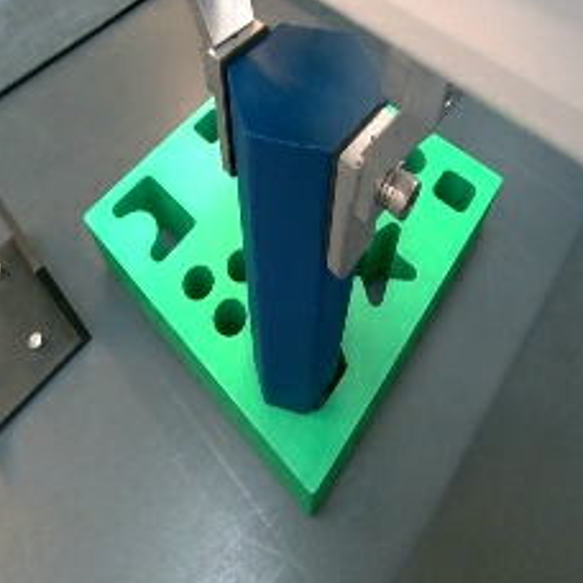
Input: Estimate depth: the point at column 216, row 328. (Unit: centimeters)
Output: 26.8 centimeters, roughly.
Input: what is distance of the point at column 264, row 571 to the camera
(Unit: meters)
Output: It's 0.244 meters away.
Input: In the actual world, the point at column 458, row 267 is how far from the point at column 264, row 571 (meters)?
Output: The distance is about 0.220 meters.
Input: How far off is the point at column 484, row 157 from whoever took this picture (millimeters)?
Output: I'd say 385 millimeters.
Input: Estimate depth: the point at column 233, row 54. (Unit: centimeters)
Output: 12.8 centimeters from the camera.
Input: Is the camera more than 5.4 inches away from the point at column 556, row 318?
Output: yes
